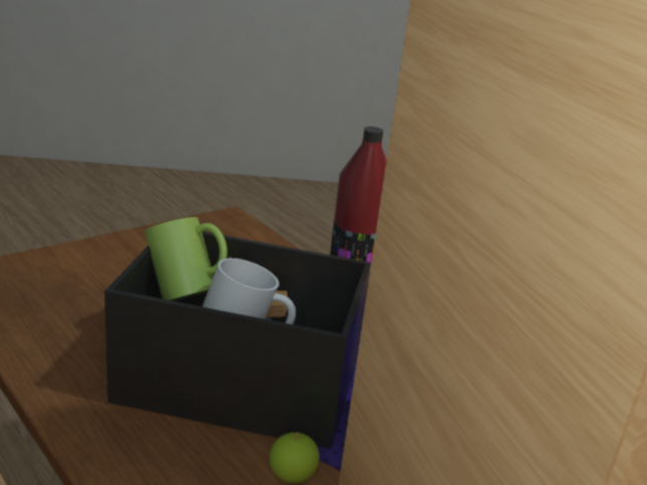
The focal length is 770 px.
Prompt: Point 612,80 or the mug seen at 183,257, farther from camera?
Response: the mug seen at 183,257

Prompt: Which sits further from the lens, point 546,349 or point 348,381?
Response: point 348,381

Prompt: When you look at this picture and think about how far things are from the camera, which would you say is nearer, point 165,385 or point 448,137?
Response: point 448,137

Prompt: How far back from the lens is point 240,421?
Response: 98.7 cm

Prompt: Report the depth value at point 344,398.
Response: 103.8 cm

